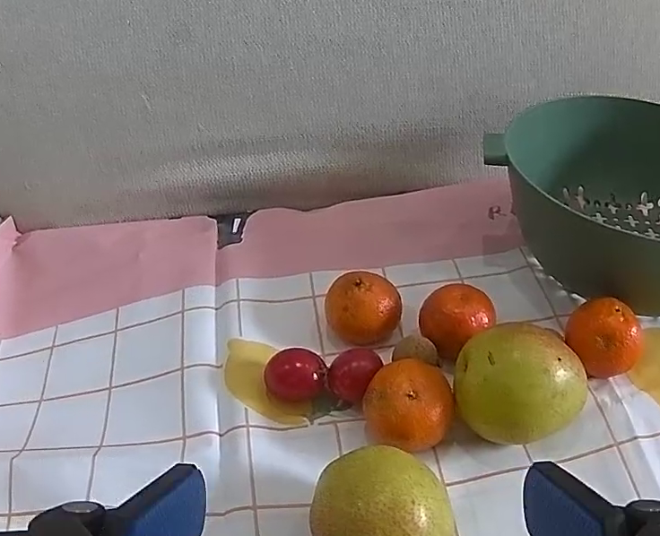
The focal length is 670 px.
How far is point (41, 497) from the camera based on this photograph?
316mm

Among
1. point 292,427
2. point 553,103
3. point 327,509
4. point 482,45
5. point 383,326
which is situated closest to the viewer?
point 327,509

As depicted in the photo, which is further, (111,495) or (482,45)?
(482,45)

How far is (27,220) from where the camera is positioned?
55.2 cm

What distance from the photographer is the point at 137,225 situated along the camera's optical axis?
0.528 metres

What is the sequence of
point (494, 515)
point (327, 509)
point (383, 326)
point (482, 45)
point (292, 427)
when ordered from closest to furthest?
point (327, 509) → point (494, 515) → point (292, 427) → point (383, 326) → point (482, 45)

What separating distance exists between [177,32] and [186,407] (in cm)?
29.4

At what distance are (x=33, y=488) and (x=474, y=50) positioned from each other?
1.474 ft

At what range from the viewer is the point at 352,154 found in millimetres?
542

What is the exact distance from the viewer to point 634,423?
1.115 ft

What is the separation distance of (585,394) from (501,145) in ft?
0.564

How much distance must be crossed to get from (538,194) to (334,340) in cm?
15.1

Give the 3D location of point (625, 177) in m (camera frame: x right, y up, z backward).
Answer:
(0.235, 0.075, -0.495)

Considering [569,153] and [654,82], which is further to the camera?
[654,82]

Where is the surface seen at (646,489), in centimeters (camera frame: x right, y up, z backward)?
(16.6, -11.5, -31.0)

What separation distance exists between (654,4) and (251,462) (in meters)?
0.503

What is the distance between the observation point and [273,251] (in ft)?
1.555

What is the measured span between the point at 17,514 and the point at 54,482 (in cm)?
2.8

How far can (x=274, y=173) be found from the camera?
1.783 feet

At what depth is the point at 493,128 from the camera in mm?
542

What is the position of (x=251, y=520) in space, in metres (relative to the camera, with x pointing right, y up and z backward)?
(-0.040, -0.124, -0.313)

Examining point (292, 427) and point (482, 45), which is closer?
point (292, 427)

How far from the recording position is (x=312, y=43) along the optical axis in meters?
0.506
